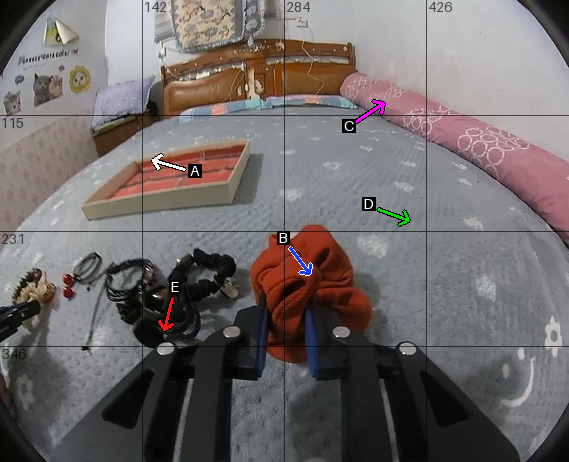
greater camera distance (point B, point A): point A
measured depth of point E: 13.0 centimeters
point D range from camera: 25.3 centimeters
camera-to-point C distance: 96.3 centimeters
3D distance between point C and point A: 113.9 centimeters
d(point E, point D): 28.9 centimeters
